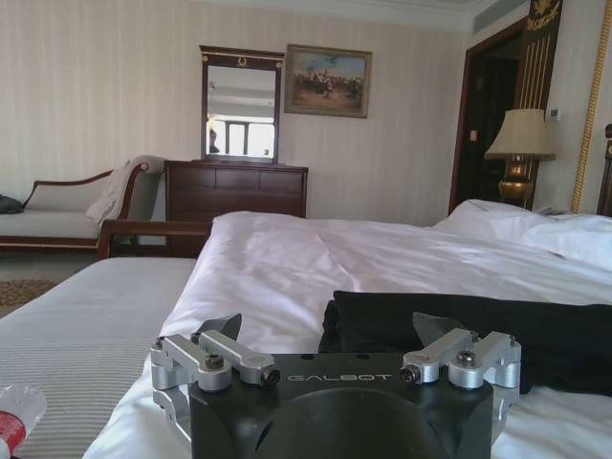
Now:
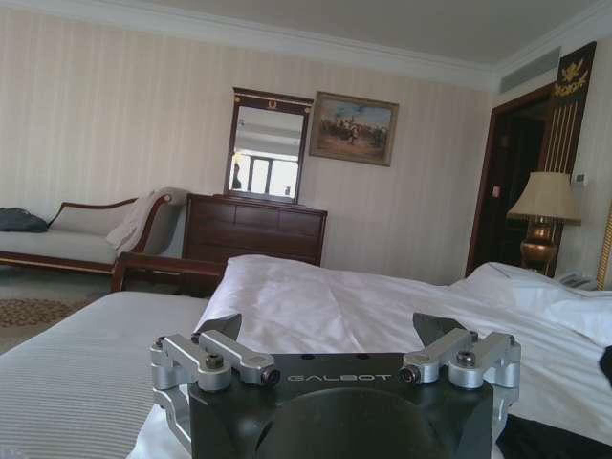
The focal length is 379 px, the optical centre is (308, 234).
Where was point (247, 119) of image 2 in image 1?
[217, 81]
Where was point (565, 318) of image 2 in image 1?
[541, 241]
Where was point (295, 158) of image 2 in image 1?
[270, 119]
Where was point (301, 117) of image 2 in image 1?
[273, 72]
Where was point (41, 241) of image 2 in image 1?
[18, 222]
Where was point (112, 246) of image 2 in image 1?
[93, 220]
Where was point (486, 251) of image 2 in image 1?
[466, 192]
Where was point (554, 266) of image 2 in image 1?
[531, 201]
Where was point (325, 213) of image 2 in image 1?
[306, 170]
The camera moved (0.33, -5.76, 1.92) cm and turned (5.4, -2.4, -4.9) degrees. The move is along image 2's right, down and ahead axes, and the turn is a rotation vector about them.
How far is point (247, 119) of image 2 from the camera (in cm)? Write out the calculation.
Same point in image 1: (217, 81)
Lens distortion: small
With the camera's turn undone = (217, 81) rotated by (-5.4, 2.4, 4.9) degrees = (248, 116)
Disparity in y = 116 - 119 = -3 px, too small to triangulate
Estimated depth: about 348.5 cm
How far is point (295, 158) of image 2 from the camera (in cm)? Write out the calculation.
Same point in image 1: (270, 119)
Lens distortion: small
With the camera's turn undone = (270, 119) rotated by (-5.4, 2.4, 4.9) degrees = (295, 155)
Disparity in y = 155 - 158 = -3 px, too small to triangulate
Estimated depth: about 356.1 cm
